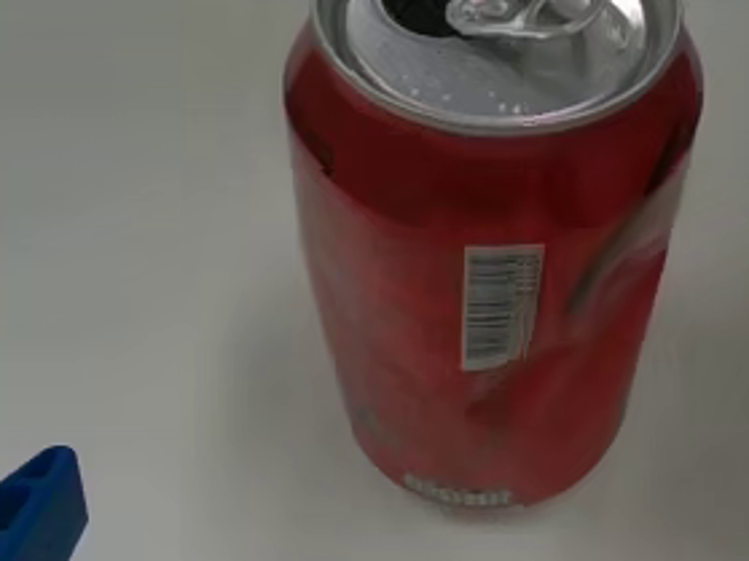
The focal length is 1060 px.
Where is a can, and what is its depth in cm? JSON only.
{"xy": [492, 154], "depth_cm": 14.5}
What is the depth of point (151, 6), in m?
0.34
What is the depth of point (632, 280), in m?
0.17
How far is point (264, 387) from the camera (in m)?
0.25
